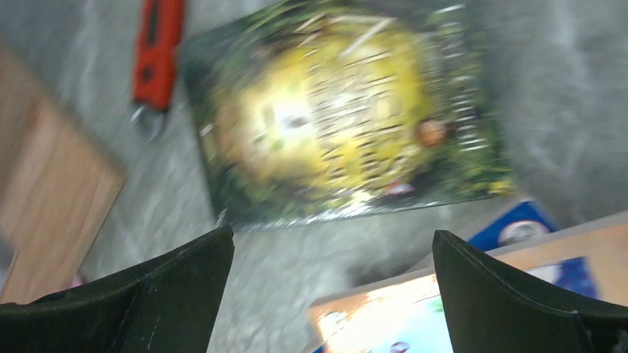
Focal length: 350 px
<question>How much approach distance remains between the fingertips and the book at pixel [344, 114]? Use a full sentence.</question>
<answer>In the pointing direction, the distance still to close between the jaws and the book at pixel [344, 114] is 0.102 m.</answer>
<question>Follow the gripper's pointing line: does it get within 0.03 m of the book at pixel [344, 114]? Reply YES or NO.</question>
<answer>YES</answer>
